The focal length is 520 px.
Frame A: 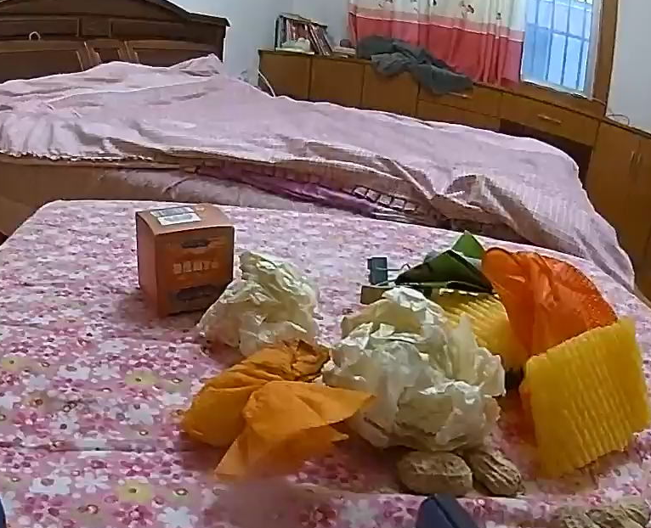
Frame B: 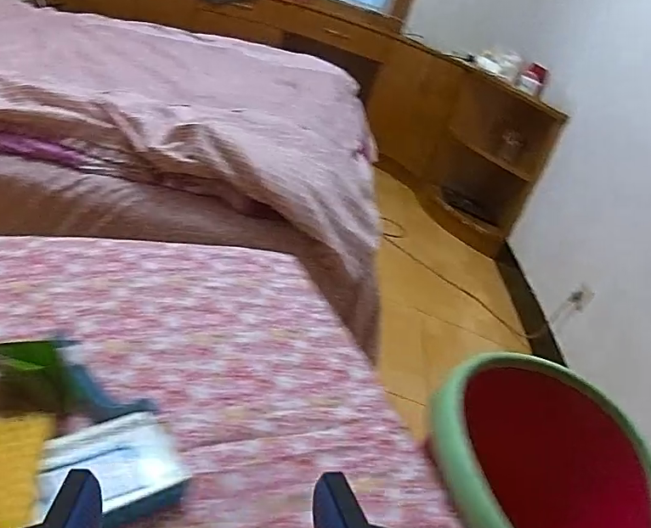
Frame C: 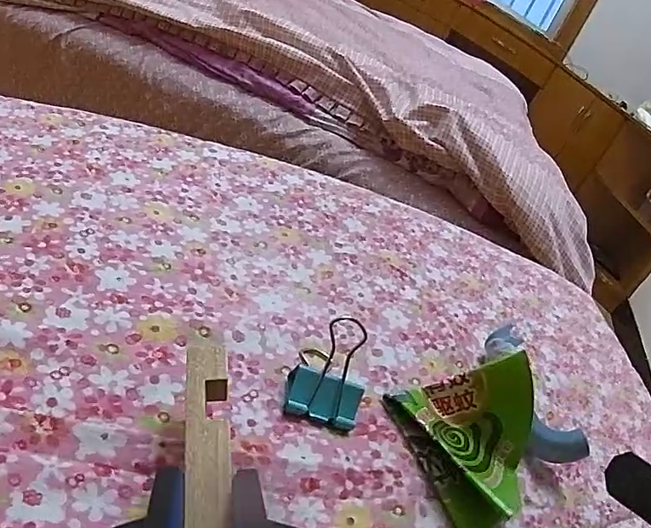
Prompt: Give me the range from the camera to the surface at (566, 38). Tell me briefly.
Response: Looks like 2.84 metres.

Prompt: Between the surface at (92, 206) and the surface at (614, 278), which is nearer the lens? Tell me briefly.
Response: Looks like the surface at (92, 206).

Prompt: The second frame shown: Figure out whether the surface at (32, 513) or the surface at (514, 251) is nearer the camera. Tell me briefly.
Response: The surface at (32, 513), by the look of it.

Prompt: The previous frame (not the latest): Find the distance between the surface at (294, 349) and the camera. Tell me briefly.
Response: The depth is 0.37 metres.

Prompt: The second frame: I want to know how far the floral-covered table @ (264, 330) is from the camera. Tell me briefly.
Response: It's 0.38 metres away.

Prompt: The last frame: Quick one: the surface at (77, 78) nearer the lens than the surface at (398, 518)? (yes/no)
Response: no

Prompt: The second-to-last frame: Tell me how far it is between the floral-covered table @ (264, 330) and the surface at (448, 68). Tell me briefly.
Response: Around 2.66 metres, point to point.

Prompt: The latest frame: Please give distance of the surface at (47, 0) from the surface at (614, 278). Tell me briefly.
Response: About 2.52 metres, straight-line.

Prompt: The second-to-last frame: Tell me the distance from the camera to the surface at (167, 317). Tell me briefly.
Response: 0.35 metres from the camera.

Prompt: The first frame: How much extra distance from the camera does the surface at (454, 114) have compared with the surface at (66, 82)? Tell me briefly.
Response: That's about 1.32 metres.

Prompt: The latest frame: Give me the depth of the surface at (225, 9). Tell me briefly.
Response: 0.78 metres or so.

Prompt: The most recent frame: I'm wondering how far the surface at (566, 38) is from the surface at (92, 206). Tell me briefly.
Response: About 3.44 metres.

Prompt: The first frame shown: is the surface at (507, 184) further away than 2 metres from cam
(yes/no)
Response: no

